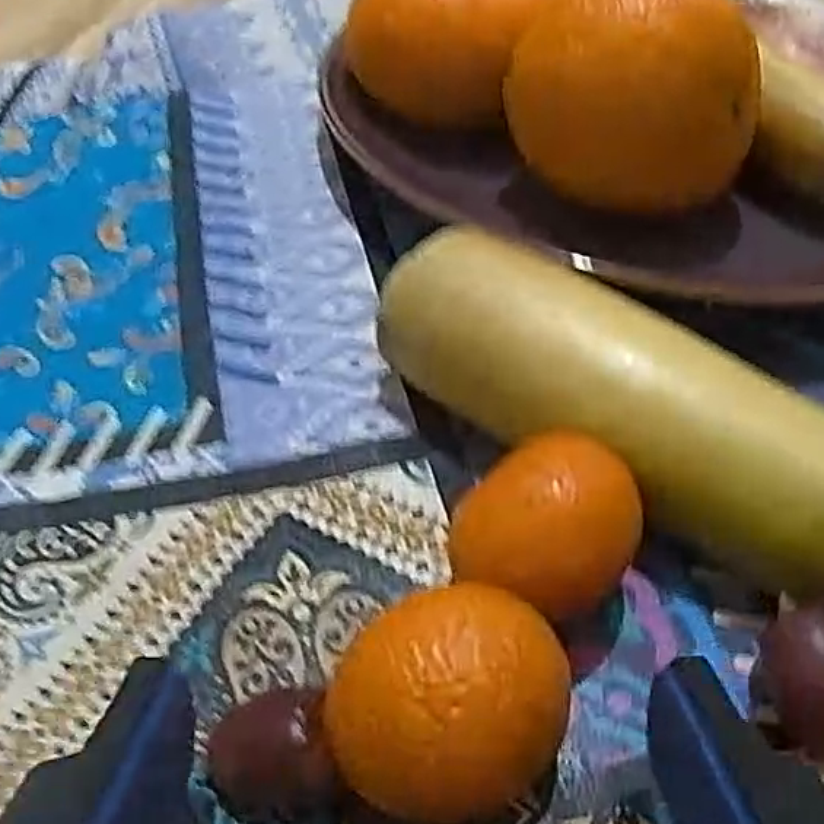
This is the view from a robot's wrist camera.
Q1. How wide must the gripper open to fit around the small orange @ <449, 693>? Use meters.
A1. 0.036 meters

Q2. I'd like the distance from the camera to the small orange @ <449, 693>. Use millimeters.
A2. 115 millimeters

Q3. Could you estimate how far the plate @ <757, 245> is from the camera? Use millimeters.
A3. 218 millimeters

